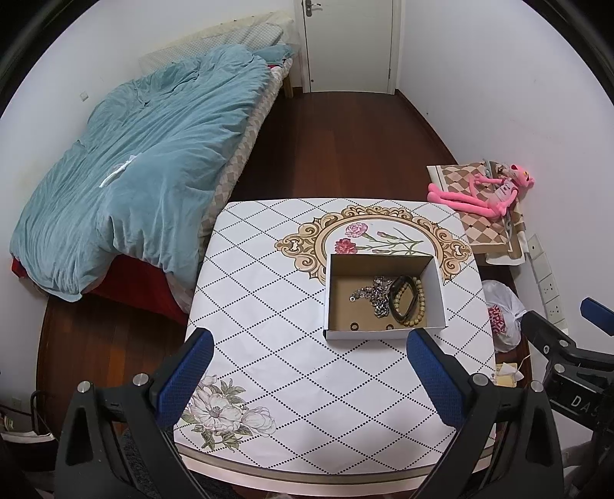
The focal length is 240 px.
Find the distance between the open cardboard box near column 384, row 334 and the camera. Answer in a sentence.

The picture puts the open cardboard box near column 384, row 334 at a depth of 307 mm.

Find the distance between the surface at column 388, row 295 and the camera. Answer in a sentence.

The picture puts the surface at column 388, row 295 at a depth of 370 mm.

Find the distance between the teal duvet near column 134, row 173 and the camera. Answer in a sentence.

The picture puts the teal duvet near column 134, row 173 at a depth of 368 mm.

Find the distance between the patterned table near column 269, row 315 and the camera. Answer in a sentence.

The picture puts the patterned table near column 269, row 315 at a depth of 384 mm.

